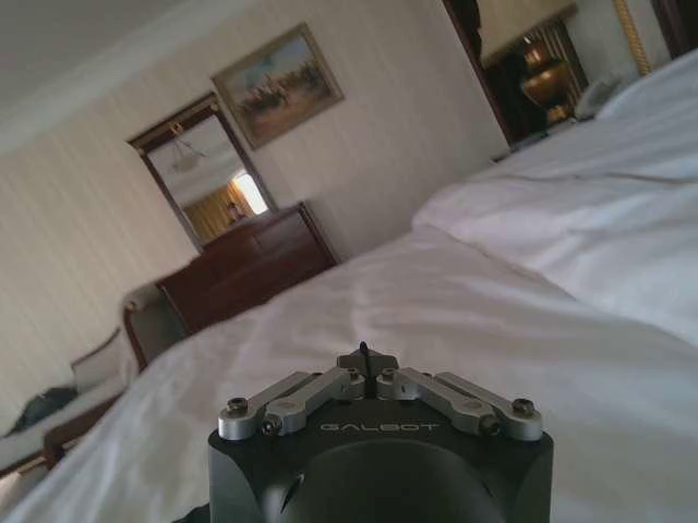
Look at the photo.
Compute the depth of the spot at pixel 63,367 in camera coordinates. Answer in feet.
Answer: 11.6 ft.
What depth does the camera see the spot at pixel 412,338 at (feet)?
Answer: 1.8 ft.
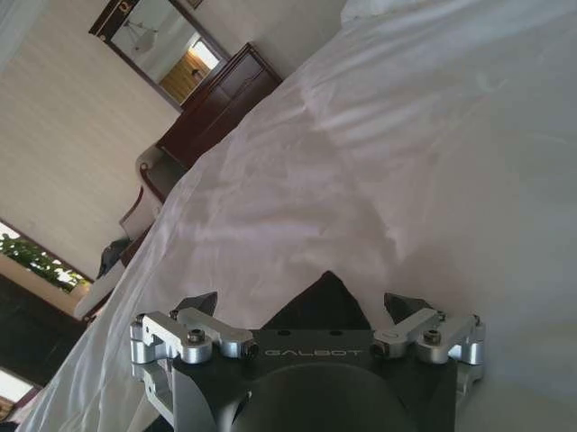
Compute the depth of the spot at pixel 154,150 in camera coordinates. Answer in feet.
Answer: 9.9 ft.
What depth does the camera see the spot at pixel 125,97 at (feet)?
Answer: 10.9 ft.
